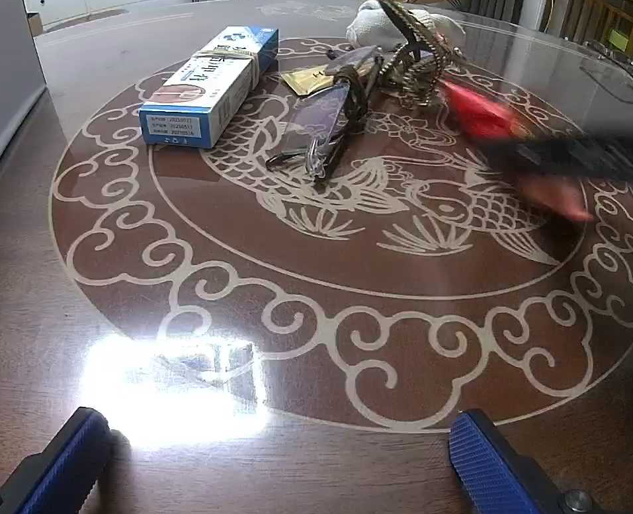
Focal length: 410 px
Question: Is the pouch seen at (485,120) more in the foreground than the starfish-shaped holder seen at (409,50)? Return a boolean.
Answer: true

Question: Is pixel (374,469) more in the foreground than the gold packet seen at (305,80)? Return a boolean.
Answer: true

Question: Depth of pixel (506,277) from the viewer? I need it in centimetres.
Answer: 15.4 cm

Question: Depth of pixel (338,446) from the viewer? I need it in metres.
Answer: 0.107 m

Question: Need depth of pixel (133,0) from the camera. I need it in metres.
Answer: 2.157 m

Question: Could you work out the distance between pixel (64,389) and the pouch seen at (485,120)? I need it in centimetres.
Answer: 22.3 cm

